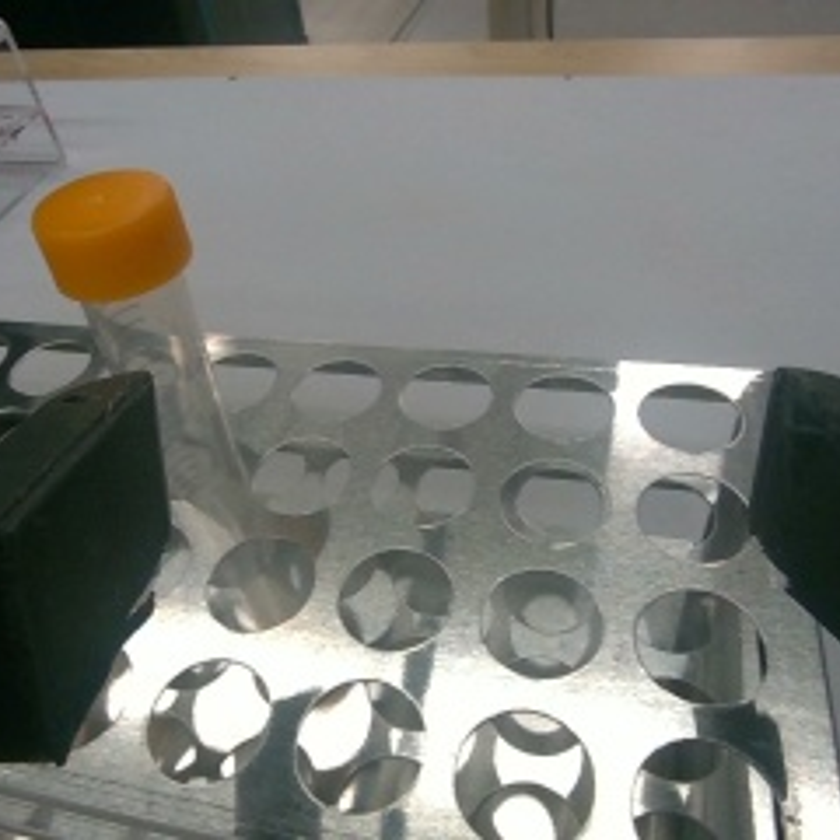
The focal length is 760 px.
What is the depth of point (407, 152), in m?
0.376
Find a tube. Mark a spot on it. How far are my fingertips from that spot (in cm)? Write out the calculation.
Where the fingertips would meet: pixel (465, 464), depth ≈ 11.2 cm
Tube: pixel (110, 229), depth ≈ 10.8 cm
Forward = object depth - fingertip depth = 10.8 - 11.2 = -0.4 cm
Right of the fingertips ≈ -5.1 cm
Down from the fingertips ≈ -3.4 cm
Distance = √(forward² + right² + down²) = √((-0.4)² + (-5.1)² + (-3.4)²) = 6.1 cm
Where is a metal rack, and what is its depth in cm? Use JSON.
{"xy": [453, 593], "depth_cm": 12.2}
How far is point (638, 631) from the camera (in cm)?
11.6
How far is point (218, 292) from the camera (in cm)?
31.3
